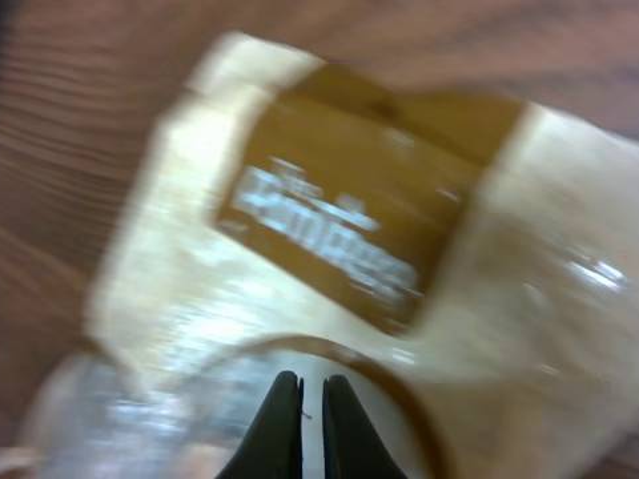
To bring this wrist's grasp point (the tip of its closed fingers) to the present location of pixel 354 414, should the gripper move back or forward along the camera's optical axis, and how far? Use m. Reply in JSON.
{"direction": "back", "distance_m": 0.022}

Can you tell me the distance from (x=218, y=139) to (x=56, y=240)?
0.358 ft

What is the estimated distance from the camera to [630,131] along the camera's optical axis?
3.88 inches

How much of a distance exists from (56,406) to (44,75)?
6.49 inches

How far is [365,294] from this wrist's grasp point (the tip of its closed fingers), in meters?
0.031

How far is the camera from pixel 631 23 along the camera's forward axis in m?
0.101

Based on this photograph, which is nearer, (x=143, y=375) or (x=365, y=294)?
(x=365, y=294)

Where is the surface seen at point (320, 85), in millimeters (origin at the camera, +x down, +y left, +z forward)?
(-50, 0, 139)

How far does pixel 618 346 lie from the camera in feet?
0.297

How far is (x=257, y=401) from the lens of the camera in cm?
12.6

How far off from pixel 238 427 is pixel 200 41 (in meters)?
0.143

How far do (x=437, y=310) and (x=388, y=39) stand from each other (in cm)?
8.3

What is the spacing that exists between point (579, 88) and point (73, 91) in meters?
0.213

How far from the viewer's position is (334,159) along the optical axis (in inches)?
4.96

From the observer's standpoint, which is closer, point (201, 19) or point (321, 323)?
point (321, 323)

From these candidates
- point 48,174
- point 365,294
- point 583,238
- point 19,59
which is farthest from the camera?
point 19,59

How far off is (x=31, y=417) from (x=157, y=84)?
0.510 feet

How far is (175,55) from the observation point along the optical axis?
0.583ft

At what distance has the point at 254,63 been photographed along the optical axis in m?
0.156

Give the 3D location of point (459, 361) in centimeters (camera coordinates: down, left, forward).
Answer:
(3.0, -3.4, 10.5)

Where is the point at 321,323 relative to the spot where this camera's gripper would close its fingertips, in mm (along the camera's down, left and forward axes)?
(-11, 0, 25)

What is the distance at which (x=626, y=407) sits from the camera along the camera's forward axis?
9.0cm

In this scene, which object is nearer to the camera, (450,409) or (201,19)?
(450,409)

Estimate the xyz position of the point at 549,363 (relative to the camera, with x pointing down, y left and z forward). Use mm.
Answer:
(28, -52, 96)

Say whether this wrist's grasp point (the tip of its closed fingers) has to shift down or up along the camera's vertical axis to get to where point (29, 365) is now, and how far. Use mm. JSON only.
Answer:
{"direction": "down", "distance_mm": 23}

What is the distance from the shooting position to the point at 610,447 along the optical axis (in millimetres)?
93

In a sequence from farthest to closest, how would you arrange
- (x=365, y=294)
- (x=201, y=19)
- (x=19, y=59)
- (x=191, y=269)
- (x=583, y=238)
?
(x=19, y=59) → (x=201, y=19) → (x=191, y=269) → (x=365, y=294) → (x=583, y=238)
